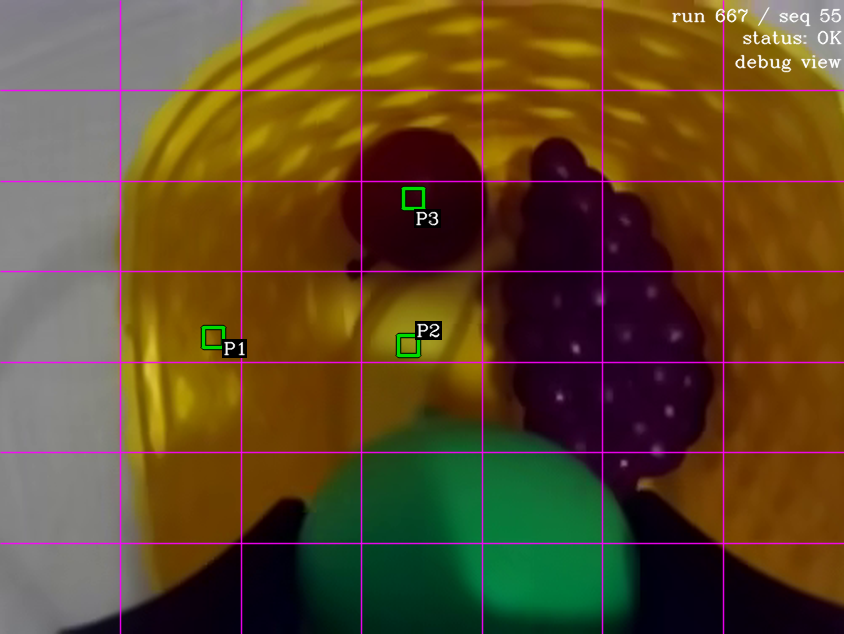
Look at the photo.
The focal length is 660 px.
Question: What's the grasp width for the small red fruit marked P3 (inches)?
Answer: Around 2.0 inches.

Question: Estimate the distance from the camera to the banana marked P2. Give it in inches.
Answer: Around 9.4 inches.

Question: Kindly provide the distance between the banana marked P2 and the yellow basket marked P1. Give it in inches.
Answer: Around 2.9 inches.

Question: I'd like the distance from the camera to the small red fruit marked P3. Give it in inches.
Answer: Around 8.6 inches.

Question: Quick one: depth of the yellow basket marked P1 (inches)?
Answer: Around 7.7 inches.

